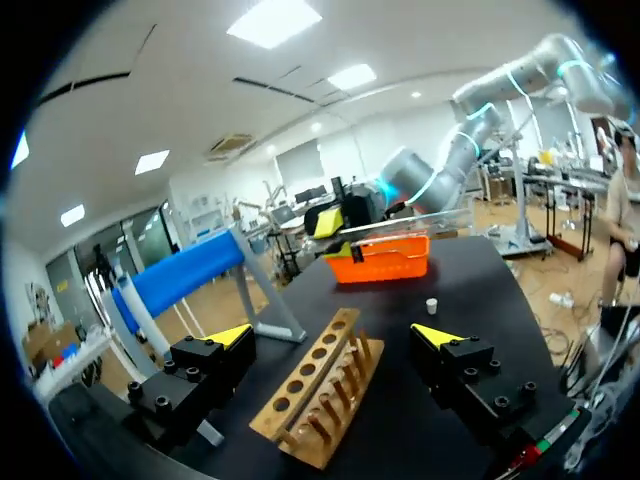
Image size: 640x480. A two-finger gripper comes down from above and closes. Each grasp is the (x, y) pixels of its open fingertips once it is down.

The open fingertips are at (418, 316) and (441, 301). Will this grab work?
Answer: Yes

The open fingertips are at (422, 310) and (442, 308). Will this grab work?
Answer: Yes

